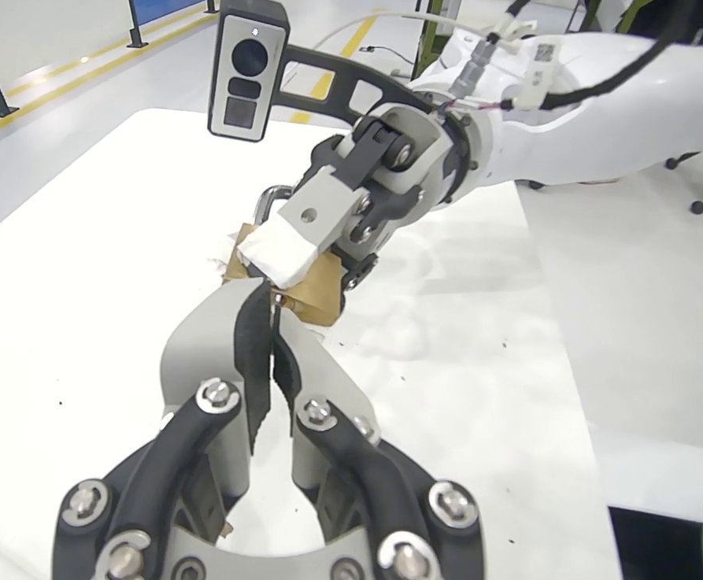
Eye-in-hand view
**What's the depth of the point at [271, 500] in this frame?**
Roughly 22.4 centimeters from the viewpoint.

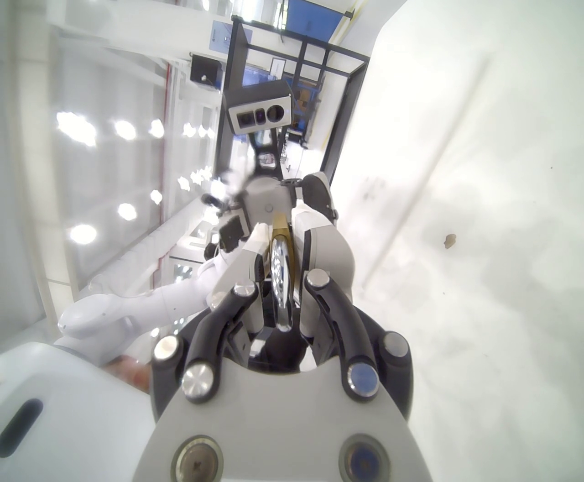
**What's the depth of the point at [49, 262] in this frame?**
Roughly 307.6 centimeters from the viewpoint.

